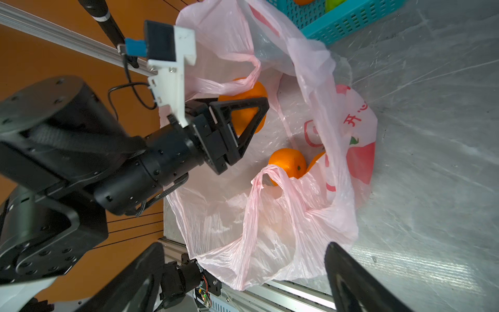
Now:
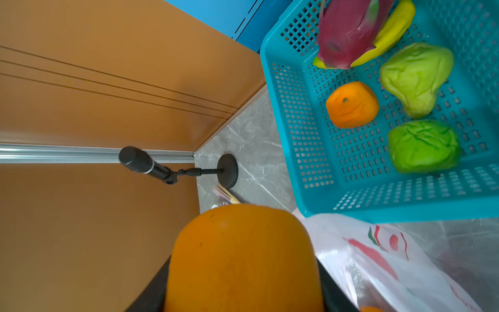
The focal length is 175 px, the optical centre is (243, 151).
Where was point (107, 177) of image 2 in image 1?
[60, 59]
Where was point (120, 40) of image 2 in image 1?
out of view
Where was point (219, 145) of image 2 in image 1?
hidden
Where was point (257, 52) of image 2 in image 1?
out of view
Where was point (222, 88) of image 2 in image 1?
out of view
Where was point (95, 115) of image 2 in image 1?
out of view
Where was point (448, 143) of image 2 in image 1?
out of view
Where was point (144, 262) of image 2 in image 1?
hidden
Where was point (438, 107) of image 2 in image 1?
out of view
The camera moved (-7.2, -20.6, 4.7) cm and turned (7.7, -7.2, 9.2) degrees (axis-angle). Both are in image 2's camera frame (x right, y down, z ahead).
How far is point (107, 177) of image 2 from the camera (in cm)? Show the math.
In image 1: (60, 59)
Lens distortion: small, but non-square pixels can throw off triangulation
Estimated depth: about 67.4 cm
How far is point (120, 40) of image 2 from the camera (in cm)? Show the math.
In image 1: out of view, so can't triangulate
Estimated depth: about 33.3 cm
